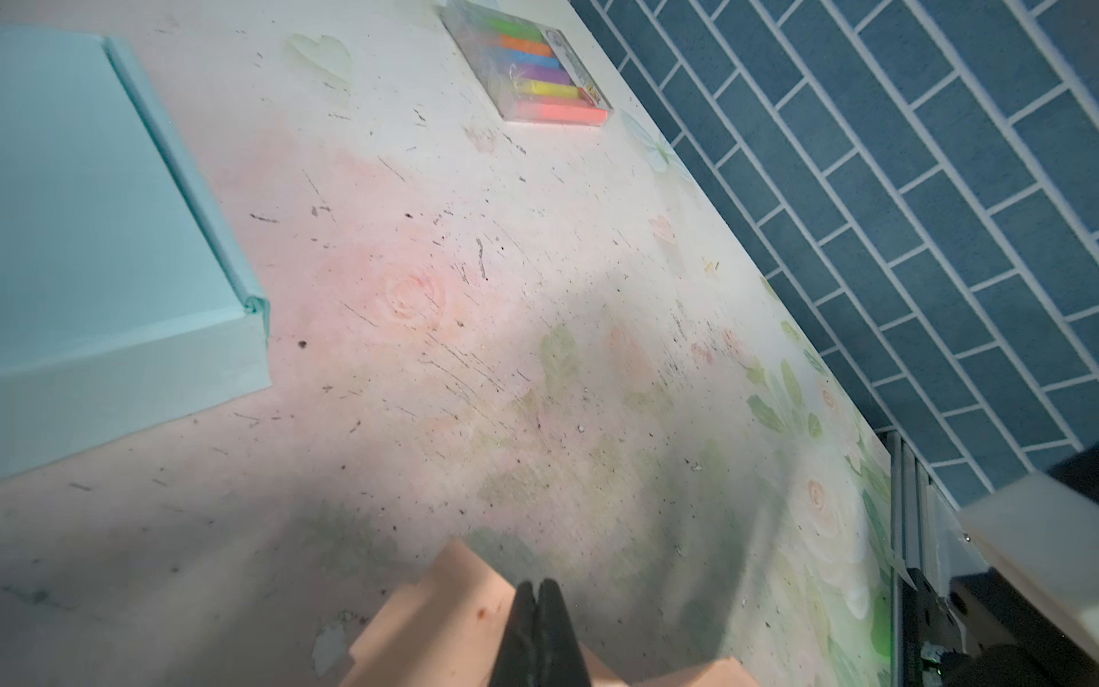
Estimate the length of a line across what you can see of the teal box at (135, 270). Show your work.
Physical size ~ 11.8 cm
Endpoints: (135, 54), (135, 431)
Size in the image = 431 - 54 = 377 px
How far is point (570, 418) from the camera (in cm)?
22.5
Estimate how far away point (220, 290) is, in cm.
11.5
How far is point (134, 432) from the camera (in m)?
0.123
